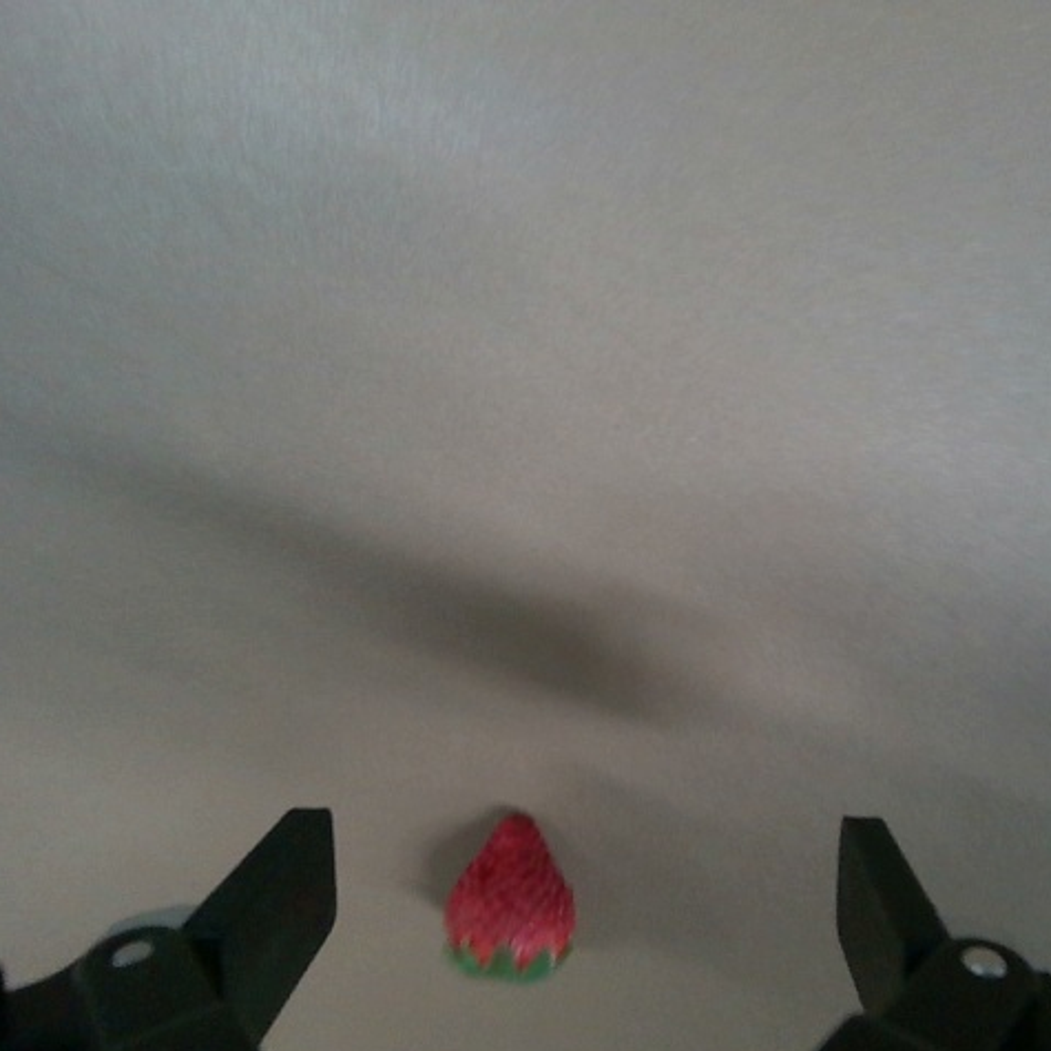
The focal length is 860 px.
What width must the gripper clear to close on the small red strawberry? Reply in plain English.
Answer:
0.03 metres
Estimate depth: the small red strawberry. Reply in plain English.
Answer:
Maybe 0.21 metres.
